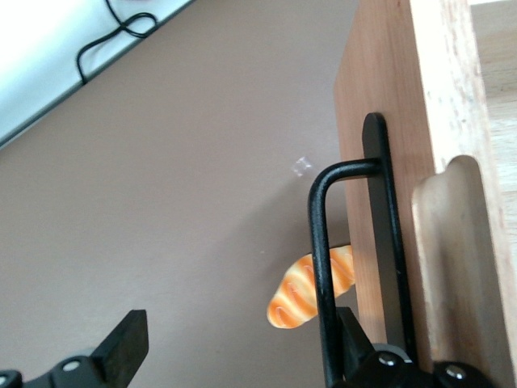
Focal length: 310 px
Sideways and up-down adjustment to point the claw at the orange roll at (292, 307)? (Unit: centimeters) Roughly is fine. Just the number. Positive means right and up.
[5, -10]
What is the depth gap between the gripper fingertips and the orange roll at (292, 307), along the approach direction only? (Unit: centimeters) Roughly is fine. Just the number.
17
